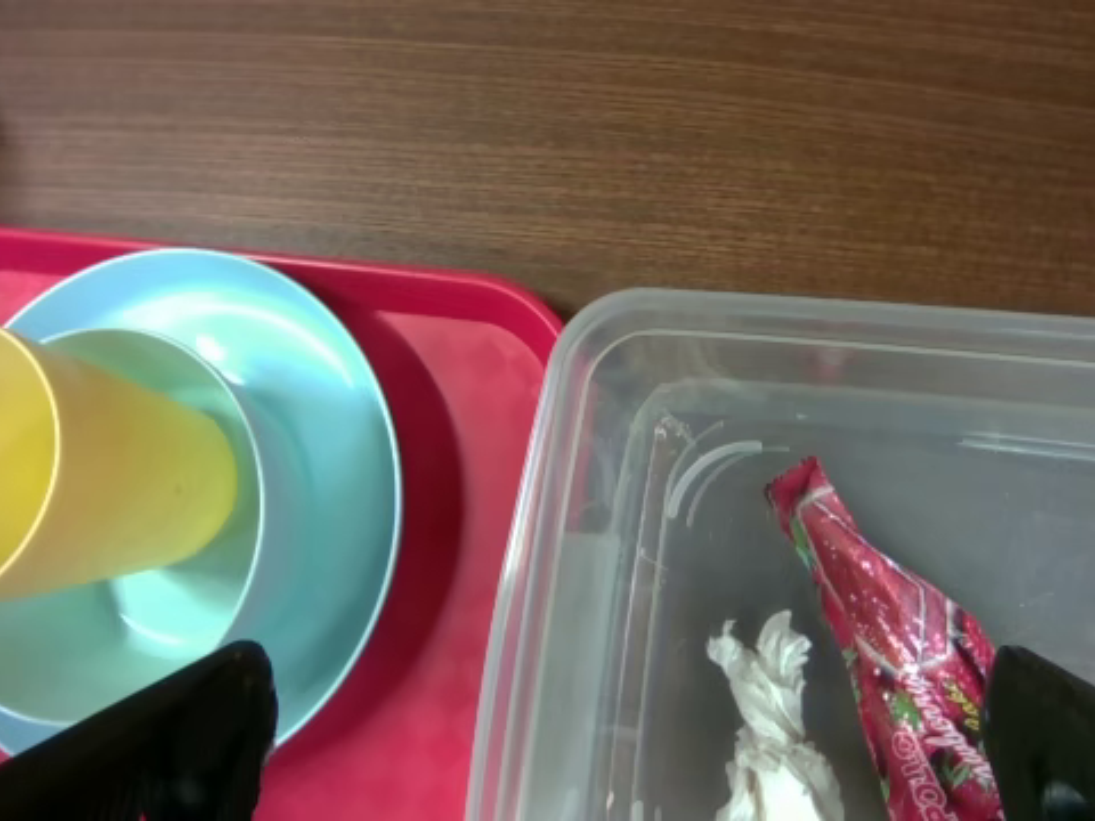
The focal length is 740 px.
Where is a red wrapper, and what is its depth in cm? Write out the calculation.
Pixel: (915, 646)
Opposite edges: (848, 660), (965, 615)
Span in pixels = sqrt((965 - 848)**2 + (660 - 615)**2) = 125 px
Physical span ~ 3.6 cm
Distance from the camera = focal length * physical span / span in pixels = 740 * 3.6 / 125 = 21.3 cm
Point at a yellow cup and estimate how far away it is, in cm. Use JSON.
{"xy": [69, 475], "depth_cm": 17.9}
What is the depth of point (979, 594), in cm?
22.7
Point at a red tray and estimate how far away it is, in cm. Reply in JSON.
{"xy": [455, 331], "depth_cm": 26.4}
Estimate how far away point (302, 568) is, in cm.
25.0
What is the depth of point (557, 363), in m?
0.152
